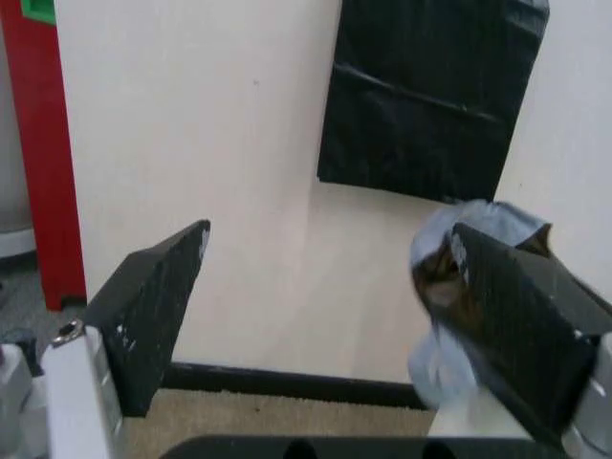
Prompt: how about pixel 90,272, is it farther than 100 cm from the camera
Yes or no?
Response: no

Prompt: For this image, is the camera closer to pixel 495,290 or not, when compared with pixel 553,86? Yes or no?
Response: yes

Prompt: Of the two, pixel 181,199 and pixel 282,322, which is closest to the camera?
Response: pixel 181,199

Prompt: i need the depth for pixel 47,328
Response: about 69.5 cm

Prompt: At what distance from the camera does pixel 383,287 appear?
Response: about 62.9 cm

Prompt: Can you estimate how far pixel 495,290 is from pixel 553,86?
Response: about 57.0 cm

